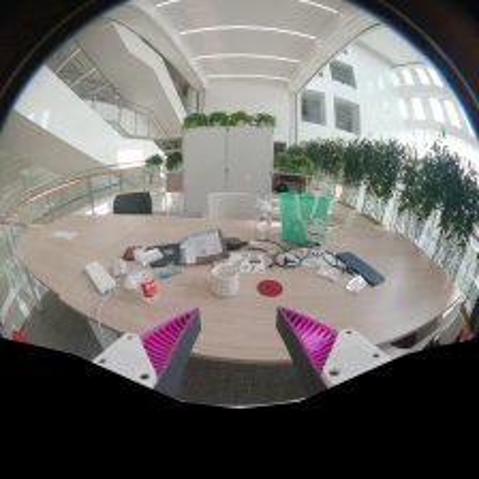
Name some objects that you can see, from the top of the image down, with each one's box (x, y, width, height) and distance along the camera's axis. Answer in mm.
green shopping bag: [280, 192, 49, 52]; 877 mm
black chair: [113, 192, 39, 22]; 1607 mm
white chair: [207, 192, 52, 28]; 1319 mm
clear plastic bottle: [254, 197, 18, 43]; 867 mm
clipboard with paper: [180, 229, 49, 36]; 825 mm
black cable: [259, 240, 96, 36]; 758 mm
dark blue rectangular case: [336, 252, 49, 35]; 761 mm
white power strip: [86, 261, 29, 32]; 569 mm
white mug: [212, 265, 28, 32]; 546 mm
clear plastic bottle: [137, 265, 21, 39]; 499 mm
red round coaster: [257, 280, 25, 17]; 627 mm

